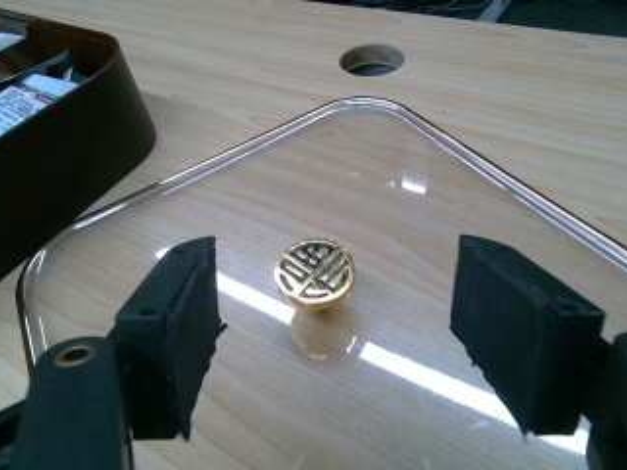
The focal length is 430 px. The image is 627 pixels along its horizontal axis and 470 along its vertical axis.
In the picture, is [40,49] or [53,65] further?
[40,49]

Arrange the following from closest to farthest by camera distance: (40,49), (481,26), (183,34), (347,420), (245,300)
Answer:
(347,420), (245,300), (40,49), (481,26), (183,34)

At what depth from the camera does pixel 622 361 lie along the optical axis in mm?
64

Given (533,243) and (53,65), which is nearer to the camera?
(533,243)

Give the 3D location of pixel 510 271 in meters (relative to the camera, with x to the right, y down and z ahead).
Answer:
(0.038, 0.007, 0.084)

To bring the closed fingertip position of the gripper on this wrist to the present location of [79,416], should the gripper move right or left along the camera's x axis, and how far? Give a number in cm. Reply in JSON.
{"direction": "left", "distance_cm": 3.4}

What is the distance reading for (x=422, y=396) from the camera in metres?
0.170

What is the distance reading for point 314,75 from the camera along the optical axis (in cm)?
32.9

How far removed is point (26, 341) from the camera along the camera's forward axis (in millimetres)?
199

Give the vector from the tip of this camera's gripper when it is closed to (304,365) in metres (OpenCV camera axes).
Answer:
(-0.009, 0.047, 0.069)

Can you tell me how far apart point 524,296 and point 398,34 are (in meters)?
0.336

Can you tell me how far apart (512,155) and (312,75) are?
0.160 meters

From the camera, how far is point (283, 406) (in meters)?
0.171

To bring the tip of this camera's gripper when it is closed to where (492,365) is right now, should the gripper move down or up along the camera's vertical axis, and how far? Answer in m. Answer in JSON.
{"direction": "down", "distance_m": 0.018}

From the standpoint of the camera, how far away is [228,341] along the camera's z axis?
0.191m

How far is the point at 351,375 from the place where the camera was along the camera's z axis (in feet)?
0.582

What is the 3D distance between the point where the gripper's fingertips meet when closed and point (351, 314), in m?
0.088

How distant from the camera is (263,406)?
17.1cm

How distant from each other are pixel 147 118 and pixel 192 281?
24.2 centimetres

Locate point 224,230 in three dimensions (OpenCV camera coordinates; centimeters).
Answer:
(-5.0, -0.3, 23.5)

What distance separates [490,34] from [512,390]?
34.4 centimetres

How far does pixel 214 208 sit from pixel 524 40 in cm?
27.4

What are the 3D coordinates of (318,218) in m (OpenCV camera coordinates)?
(0.002, -0.009, 0.235)

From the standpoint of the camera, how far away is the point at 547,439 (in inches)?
6.11

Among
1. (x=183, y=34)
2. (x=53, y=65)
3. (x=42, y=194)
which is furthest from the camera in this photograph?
(x=183, y=34)

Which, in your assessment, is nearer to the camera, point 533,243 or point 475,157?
point 533,243
